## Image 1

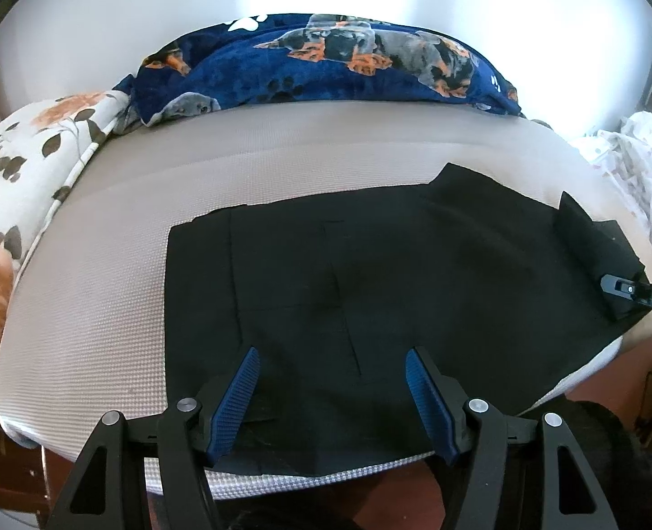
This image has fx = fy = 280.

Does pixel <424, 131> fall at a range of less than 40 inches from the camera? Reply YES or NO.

YES.

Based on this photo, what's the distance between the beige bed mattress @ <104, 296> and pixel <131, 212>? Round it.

4 inches.

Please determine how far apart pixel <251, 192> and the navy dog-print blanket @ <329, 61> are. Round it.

12 inches.

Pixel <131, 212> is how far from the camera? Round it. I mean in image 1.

10 inches.

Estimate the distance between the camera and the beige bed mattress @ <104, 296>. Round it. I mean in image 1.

7 inches.

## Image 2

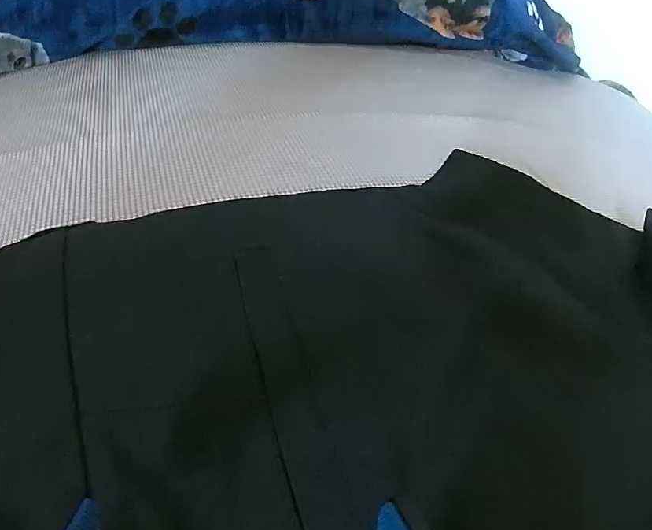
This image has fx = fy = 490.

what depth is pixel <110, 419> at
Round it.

5 inches.

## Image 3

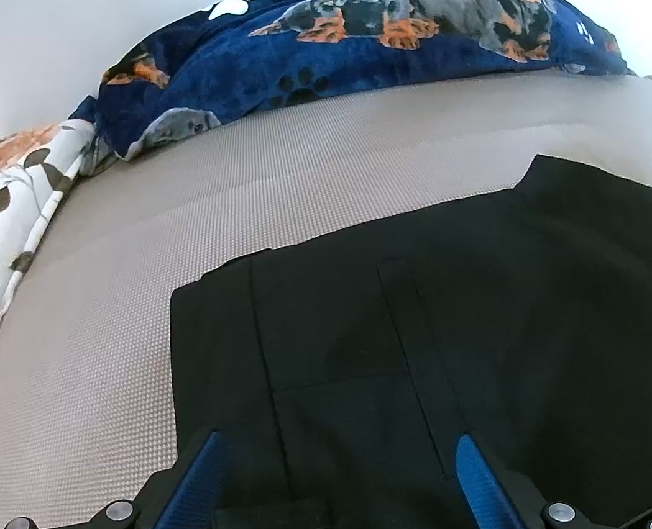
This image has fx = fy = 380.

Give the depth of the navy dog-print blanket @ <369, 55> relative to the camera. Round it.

17 inches.

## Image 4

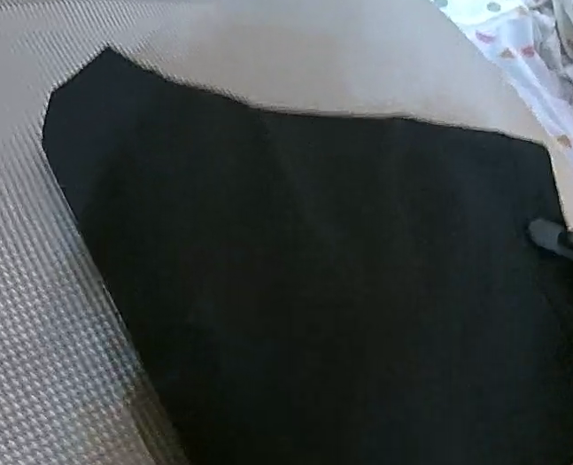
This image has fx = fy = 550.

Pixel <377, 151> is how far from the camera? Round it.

12 inches.

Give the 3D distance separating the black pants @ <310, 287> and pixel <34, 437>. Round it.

5 inches.

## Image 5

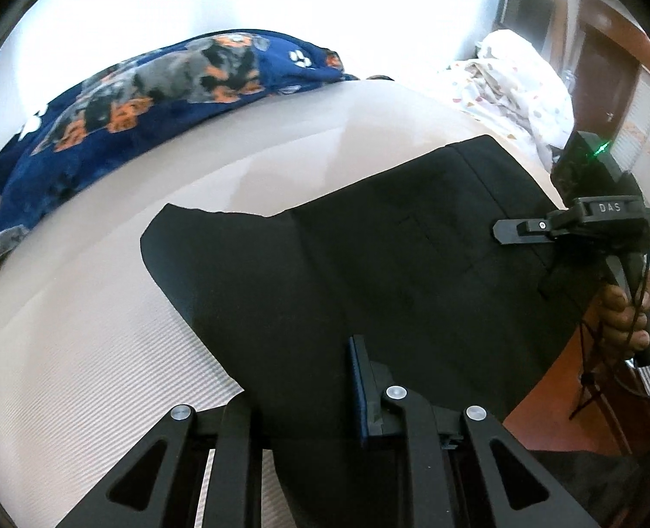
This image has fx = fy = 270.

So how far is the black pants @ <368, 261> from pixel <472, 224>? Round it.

4 inches.

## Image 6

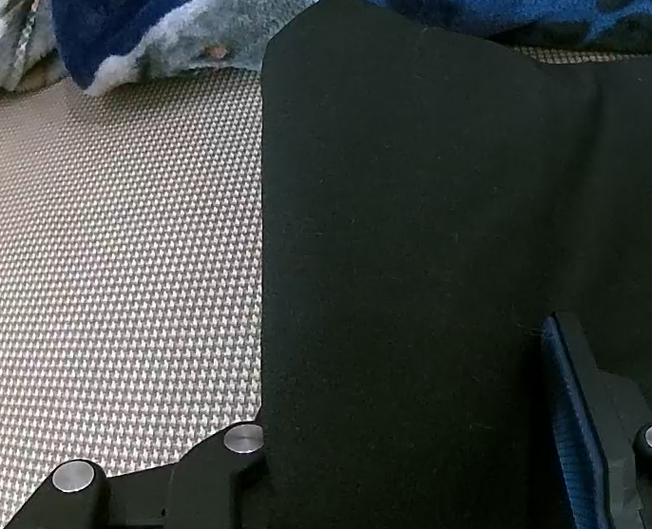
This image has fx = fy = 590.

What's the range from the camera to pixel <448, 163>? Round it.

6 inches.

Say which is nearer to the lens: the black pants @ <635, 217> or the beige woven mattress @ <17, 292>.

The black pants.

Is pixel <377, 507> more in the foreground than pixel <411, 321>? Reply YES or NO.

YES.

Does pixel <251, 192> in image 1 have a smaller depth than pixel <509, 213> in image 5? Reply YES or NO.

NO.

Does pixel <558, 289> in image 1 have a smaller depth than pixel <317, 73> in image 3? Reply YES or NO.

YES.

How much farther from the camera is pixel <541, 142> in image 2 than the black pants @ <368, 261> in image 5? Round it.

9 inches.

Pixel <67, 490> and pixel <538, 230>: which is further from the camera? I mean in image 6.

Pixel <538, 230>.

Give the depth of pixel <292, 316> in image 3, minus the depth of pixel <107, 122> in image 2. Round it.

-5 inches.

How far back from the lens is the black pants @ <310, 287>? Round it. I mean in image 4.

8 inches.

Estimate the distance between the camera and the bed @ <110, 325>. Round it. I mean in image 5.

7 inches.

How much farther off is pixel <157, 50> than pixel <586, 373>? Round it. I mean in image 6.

5 inches.

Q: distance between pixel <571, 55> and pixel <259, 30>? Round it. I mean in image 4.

32 inches.

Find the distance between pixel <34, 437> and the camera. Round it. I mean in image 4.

6 inches.

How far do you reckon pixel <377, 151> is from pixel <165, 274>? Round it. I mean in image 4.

6 inches.

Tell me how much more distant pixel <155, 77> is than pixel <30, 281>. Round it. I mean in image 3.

5 inches.

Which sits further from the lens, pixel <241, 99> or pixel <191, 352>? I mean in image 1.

Pixel <241, 99>.

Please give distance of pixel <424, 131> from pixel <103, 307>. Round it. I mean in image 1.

18 inches.

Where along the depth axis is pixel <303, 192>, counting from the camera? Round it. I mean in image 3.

12 inches.

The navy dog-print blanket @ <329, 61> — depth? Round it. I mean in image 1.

15 inches.

